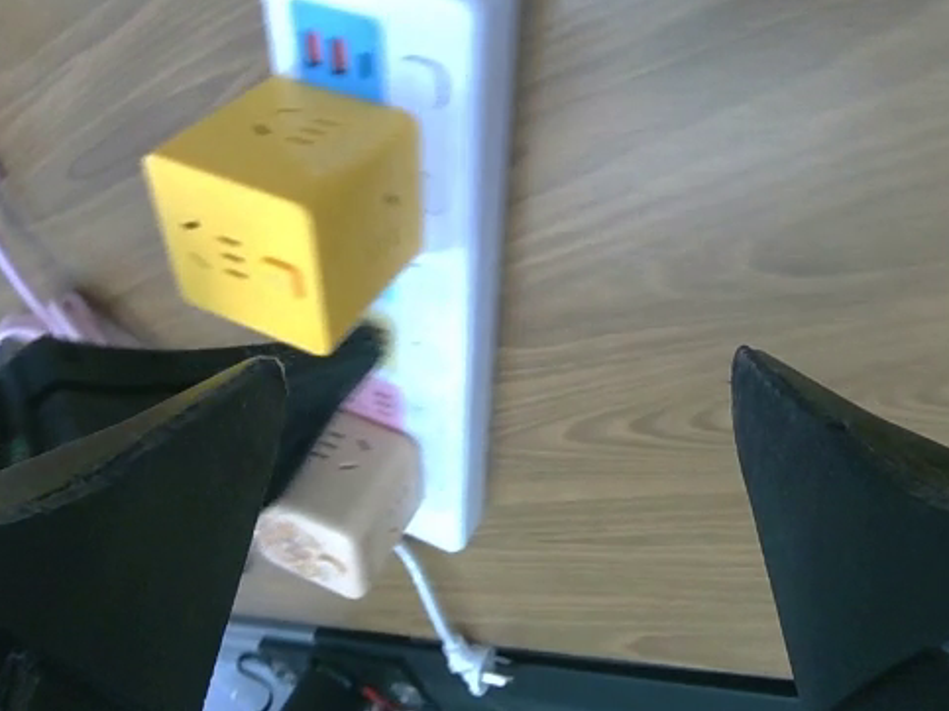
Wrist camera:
> Suppose the yellow cube seen at <285, 195> were placed in the plug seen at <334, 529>'s spot. Would it appear smaller in the camera image than it does now?
yes
> Which of right or left would make the claim 'the plug isn't on the gripper's ___' a lie, judging by the camera view?
left
> If the yellow cube seen at <285, 195> were pushed to the right in the image, would it end up nearer the photo's centre?
yes
> If the plug were moved to exactly where the yellow cube seen at <285, 195> is, would it look bigger in the photo?
yes
